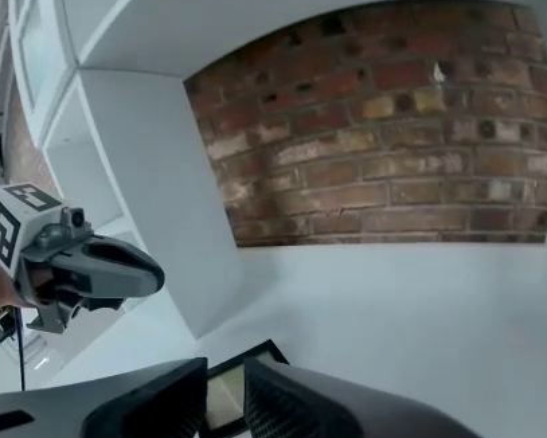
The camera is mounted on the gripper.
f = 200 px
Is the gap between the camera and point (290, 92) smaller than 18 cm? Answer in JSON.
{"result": false}
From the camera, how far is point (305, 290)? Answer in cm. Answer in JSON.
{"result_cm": 42.4}
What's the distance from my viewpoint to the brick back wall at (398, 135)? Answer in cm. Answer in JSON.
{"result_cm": 38.9}
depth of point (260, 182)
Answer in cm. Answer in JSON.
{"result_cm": 51.6}
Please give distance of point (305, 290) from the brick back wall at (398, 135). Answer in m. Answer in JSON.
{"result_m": 0.370}
